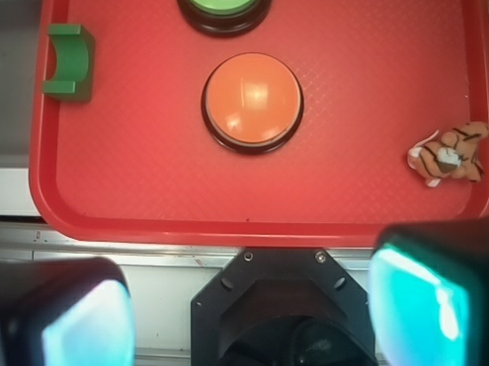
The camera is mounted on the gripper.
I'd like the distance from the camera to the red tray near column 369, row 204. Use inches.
Maybe 11.3 inches.

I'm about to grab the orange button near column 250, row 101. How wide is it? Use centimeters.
About 7.9 centimeters.

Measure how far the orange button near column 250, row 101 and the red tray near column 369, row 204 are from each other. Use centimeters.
13.9 centimeters

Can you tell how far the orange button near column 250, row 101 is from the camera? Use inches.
The orange button near column 250, row 101 sits about 10.0 inches away.

